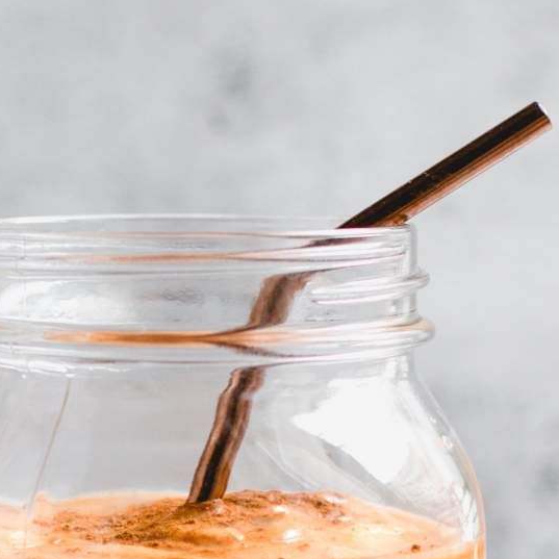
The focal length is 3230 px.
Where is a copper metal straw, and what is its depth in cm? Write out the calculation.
Position in the image: (288, 283)
Endpoints: (188, 500), (526, 104)
Size in pixels = sqrt((526 - 188)^2 + (500 - 104)^2) = 521 px
Real size: about 9.5 cm
Distance from the camera = focal length * real size / size in pixels = 3230 * 9.5 / 521 = 58.9 cm
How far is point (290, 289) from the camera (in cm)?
58.5
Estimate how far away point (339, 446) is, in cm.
59.6
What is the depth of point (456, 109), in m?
0.874
